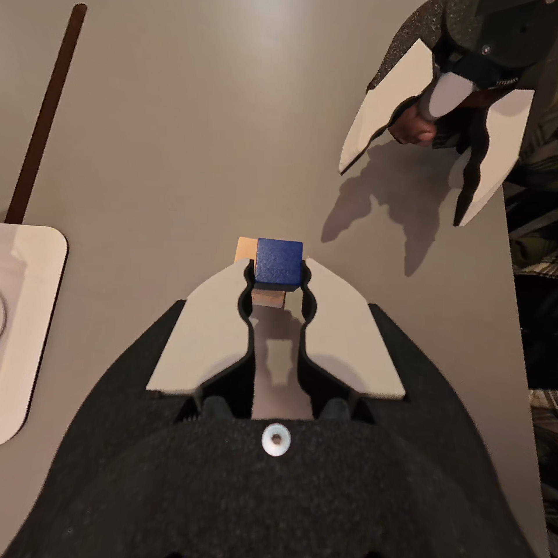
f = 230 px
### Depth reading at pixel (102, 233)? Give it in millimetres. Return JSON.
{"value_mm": 274}

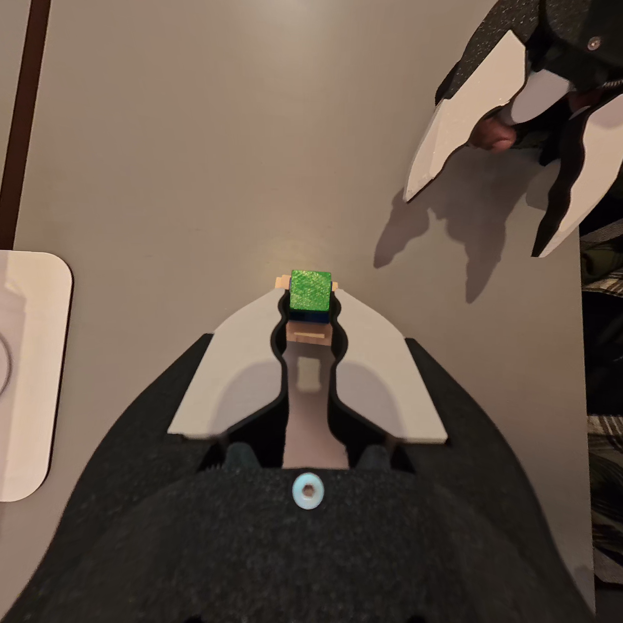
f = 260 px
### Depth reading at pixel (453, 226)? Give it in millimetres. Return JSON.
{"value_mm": 278}

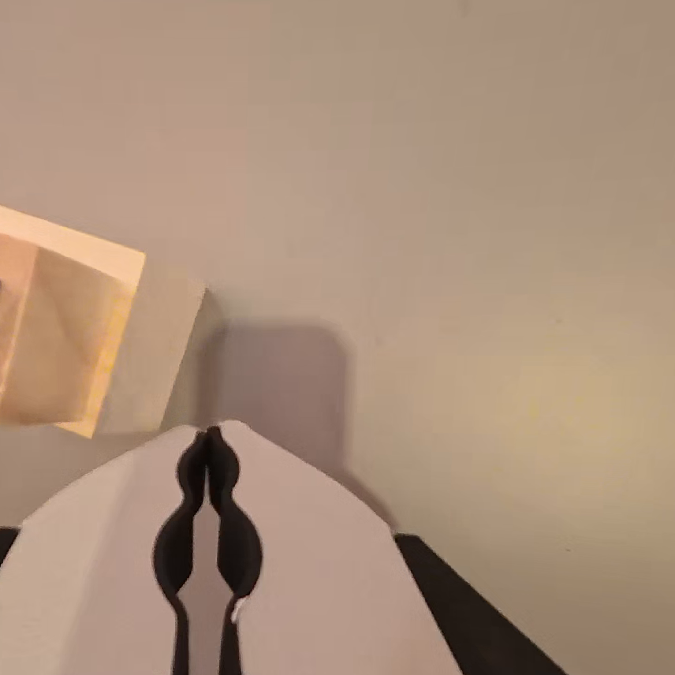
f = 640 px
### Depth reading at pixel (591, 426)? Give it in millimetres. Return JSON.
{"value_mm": 196}

